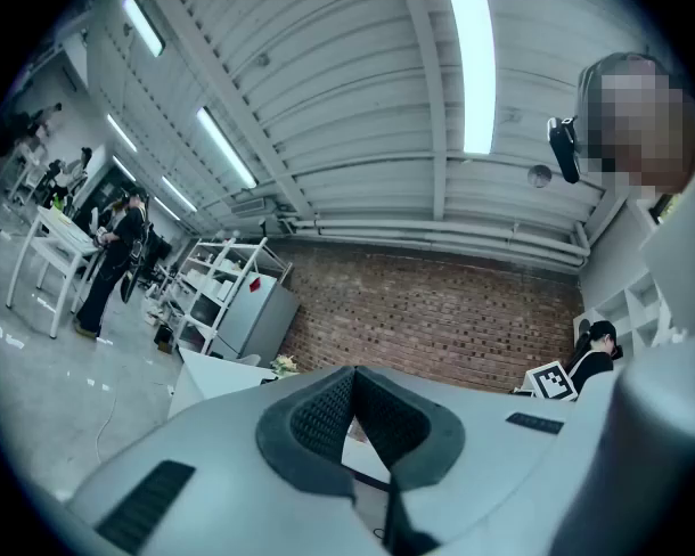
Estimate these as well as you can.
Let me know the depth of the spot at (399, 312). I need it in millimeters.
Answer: About 1802 mm
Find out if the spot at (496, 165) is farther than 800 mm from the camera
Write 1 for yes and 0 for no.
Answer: 1
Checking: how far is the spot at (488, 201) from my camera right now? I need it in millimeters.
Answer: About 1505 mm
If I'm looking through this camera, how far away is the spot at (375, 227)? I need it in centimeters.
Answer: About 217 cm
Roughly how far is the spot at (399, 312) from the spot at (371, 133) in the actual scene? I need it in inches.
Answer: About 74 in
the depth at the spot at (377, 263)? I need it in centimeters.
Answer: About 223 cm
